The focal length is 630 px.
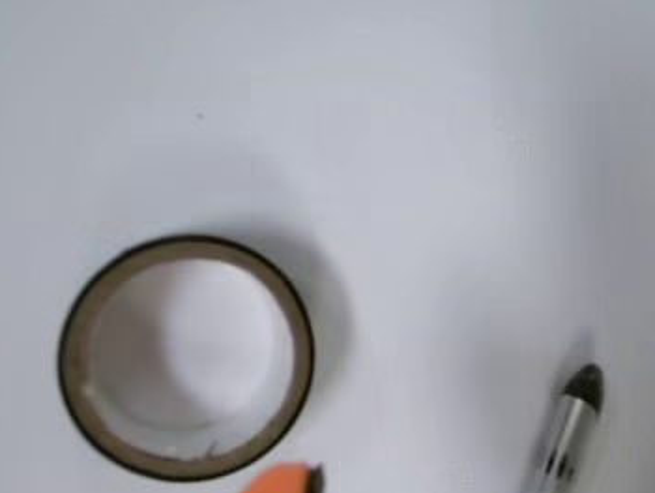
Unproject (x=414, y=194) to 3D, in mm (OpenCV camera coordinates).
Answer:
(22, -13, 158)

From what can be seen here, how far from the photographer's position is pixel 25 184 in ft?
0.445

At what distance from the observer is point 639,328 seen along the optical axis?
179mm

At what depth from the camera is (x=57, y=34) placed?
5.41 inches

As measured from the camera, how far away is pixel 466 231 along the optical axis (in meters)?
0.163

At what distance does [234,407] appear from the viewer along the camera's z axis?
0.483 ft

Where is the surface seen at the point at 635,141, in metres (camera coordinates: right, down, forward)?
(0.087, -0.030, 0.178)

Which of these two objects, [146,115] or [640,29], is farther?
[640,29]

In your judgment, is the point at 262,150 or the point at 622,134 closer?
the point at 262,150

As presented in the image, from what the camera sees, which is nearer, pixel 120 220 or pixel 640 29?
pixel 120 220

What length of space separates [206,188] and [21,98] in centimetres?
3.8

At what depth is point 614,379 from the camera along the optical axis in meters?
0.178

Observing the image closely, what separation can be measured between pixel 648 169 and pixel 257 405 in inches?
5.01

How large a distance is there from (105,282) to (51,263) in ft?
0.066

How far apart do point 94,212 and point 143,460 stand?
0.169 feet

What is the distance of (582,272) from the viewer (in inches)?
6.83

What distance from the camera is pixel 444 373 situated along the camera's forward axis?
162mm

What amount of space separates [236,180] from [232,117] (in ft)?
0.045

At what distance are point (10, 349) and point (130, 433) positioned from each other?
0.029 m

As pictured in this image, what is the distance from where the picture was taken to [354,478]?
15.6cm

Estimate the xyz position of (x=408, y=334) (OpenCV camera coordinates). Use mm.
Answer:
(20, 22, 159)
